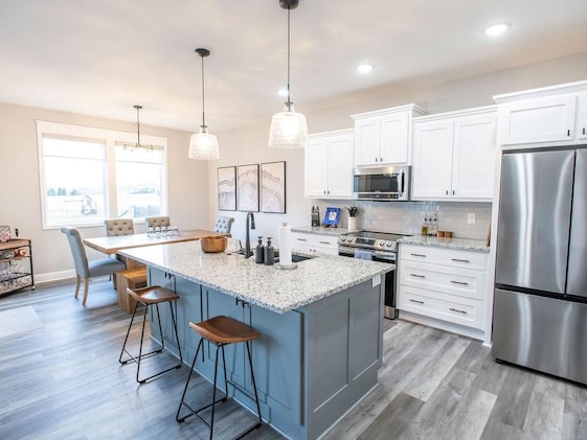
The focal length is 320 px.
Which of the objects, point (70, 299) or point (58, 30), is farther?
point (70, 299)

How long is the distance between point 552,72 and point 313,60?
2.29m

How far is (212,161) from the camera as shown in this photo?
23.2 feet

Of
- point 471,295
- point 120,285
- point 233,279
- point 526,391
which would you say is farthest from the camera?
point 120,285

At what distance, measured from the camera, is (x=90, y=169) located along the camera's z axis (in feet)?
18.1

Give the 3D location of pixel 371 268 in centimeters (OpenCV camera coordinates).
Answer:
(56, 34, 231)

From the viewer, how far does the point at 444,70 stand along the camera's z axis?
3388 millimetres

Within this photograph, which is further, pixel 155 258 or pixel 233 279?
pixel 155 258

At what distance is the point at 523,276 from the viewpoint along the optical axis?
105 inches

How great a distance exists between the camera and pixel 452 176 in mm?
3452

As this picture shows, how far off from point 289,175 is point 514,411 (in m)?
4.19

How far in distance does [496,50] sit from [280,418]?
346 cm

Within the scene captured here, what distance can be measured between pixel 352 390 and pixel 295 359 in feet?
2.07

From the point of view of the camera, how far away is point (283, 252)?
2244 mm

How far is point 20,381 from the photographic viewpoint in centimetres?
245

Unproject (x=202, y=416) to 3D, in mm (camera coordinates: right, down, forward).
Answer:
(-594, 1281, 2089)

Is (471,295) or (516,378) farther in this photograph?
(471,295)

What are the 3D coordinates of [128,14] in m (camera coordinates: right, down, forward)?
(-1.20, -1.49, 2.30)

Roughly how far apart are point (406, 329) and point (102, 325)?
3281 mm

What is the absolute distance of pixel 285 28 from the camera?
252 centimetres

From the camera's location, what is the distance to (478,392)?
2371mm

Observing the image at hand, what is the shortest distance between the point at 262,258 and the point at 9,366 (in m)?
2.36

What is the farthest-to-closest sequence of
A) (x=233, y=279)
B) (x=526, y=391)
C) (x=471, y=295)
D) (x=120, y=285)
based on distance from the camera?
(x=120, y=285)
(x=471, y=295)
(x=526, y=391)
(x=233, y=279)
